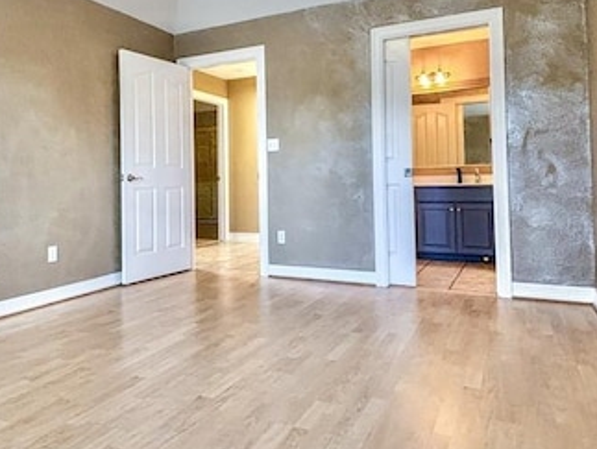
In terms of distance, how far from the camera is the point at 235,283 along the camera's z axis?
404 cm

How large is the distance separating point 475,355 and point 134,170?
2.90 meters

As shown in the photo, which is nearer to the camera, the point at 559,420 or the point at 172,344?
the point at 559,420

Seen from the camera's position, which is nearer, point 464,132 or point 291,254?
point 291,254

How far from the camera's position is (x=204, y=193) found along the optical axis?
7192mm

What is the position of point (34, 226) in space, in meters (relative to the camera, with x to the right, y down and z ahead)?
(-1.89, -0.01, 3.23)

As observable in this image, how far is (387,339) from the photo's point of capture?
8.68 feet

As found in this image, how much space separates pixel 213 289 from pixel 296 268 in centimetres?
77

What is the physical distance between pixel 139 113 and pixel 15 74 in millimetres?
1056

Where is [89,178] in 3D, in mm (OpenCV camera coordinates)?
(-1697, -394, 3645)

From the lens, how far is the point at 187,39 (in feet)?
14.3

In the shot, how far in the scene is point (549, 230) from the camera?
3321 millimetres

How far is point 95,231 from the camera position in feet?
12.2

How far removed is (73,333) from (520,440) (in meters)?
2.27

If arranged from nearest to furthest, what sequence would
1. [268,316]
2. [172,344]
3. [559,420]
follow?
[559,420] < [172,344] < [268,316]

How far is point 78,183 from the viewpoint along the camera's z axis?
3.55 meters

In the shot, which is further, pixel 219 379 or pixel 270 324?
pixel 270 324

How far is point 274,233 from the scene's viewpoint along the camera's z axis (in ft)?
13.9

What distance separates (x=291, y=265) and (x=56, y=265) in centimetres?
189

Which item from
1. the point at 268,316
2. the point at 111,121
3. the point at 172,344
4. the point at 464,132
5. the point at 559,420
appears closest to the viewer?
the point at 559,420

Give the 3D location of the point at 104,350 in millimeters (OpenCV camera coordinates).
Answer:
(-1012, 625, 2446)

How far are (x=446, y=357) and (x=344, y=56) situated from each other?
97.7 inches

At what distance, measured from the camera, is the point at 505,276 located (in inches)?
136
